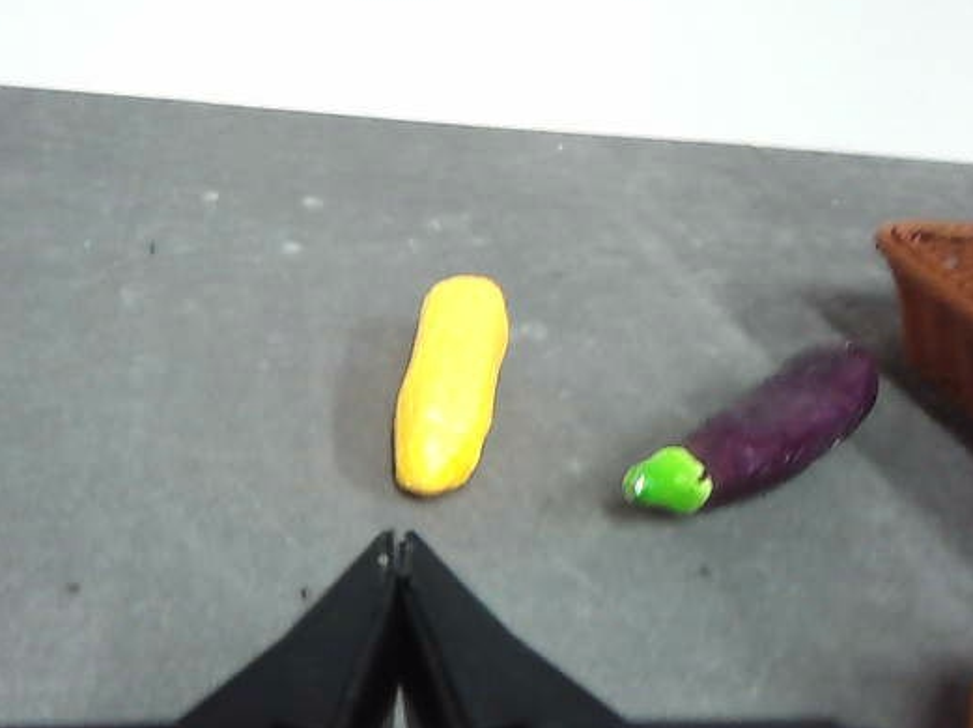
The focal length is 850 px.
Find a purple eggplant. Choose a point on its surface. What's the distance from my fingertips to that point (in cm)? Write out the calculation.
Where the fingertips would meet: pixel (396, 560), depth ≈ 13.3 cm
Purple eggplant: pixel (764, 430), depth ≈ 33.8 cm
Ahead = object depth - fingertip depth = 33.8 - 13.3 = 20.5 cm
Right of the fingertips ≈ 14.6 cm
Down from the fingertips ≈ -1.1 cm
Straight-line distance = sqrt(ahead^2 + right^2 + down^2) = sqrt(20.5^2 + 14.6^2 + (-1.1)^2) = 25.2 cm
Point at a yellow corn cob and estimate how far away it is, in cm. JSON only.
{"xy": [451, 383], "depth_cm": 32.9}
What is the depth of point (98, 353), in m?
0.374
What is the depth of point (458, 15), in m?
0.679
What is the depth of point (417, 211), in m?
0.557
